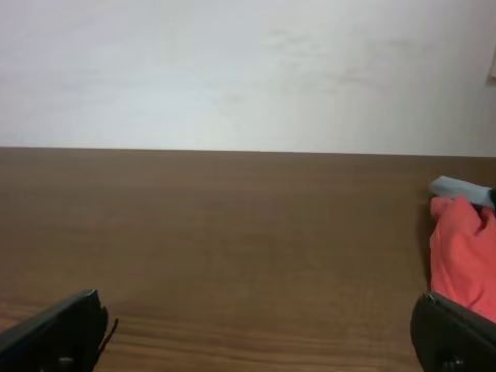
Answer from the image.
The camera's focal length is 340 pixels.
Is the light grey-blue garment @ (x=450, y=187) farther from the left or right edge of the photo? Left
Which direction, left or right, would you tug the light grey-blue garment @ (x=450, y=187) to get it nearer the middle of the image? Left
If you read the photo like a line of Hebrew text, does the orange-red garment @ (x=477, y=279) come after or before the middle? Before
